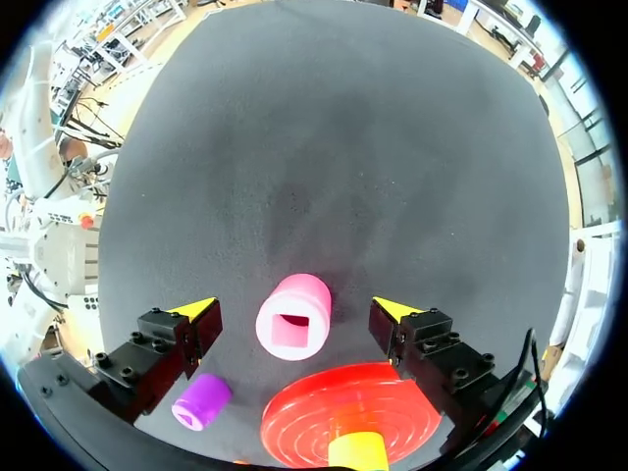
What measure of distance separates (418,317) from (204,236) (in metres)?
0.149

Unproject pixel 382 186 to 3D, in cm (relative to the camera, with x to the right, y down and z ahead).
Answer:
(5.5, -2.9, 13.5)

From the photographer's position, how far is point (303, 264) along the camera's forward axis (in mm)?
137

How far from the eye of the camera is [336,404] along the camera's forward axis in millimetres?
104

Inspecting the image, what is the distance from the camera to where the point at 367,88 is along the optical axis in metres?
0.142

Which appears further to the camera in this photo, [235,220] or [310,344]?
[235,220]

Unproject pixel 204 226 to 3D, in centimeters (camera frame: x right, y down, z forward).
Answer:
(-7.6, -0.3, 15.0)

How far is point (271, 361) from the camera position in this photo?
0.134 metres

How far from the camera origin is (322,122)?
144 millimetres

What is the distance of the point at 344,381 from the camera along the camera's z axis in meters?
0.112

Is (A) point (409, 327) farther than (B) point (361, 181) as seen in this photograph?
No

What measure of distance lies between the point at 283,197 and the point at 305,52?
0.524ft

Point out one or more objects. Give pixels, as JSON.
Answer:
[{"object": "pink cylinder", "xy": [292, 317]}]

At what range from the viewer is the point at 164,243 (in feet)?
0.506

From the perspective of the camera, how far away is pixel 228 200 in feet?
0.488

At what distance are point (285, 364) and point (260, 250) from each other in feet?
0.293

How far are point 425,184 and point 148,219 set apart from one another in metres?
0.240
